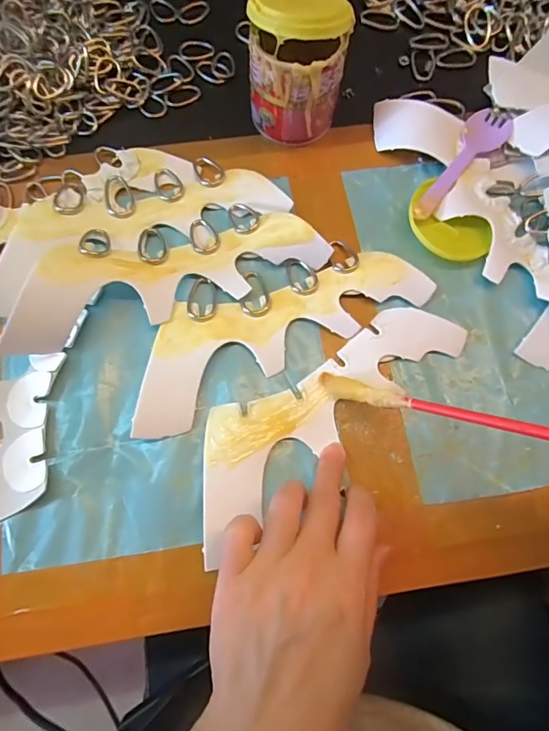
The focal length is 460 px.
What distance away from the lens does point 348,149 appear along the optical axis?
1.160 feet

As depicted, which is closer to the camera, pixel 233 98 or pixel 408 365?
pixel 408 365

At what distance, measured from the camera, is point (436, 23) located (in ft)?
1.269

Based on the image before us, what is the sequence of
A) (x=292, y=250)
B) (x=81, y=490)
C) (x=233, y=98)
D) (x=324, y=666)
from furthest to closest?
(x=233, y=98) → (x=292, y=250) → (x=81, y=490) → (x=324, y=666)

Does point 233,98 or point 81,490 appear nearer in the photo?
point 81,490

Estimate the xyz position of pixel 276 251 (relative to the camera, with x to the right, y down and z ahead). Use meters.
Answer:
(0.001, -0.079, 0.316)

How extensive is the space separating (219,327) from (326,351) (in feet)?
0.242

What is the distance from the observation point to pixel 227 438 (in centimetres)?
28.7

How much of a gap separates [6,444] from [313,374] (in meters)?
0.201

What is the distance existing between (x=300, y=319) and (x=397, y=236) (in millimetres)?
97

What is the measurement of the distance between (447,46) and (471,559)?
39.7 centimetres

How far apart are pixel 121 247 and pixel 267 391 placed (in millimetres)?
143

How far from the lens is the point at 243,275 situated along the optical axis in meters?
0.318

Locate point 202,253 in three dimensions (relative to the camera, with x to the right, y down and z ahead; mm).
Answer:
(-51, -79, 321)

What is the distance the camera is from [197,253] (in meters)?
0.319

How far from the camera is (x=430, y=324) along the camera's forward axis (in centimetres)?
31.1

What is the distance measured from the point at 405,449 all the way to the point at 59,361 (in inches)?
9.07

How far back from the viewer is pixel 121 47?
0.359 metres

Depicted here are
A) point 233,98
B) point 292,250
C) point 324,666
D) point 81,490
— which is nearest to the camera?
point 324,666

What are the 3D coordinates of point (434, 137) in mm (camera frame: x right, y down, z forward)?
(119, -170, 340)

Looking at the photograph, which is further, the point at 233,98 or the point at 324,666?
the point at 233,98

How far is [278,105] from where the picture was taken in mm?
318

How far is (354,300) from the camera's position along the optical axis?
0.316 m
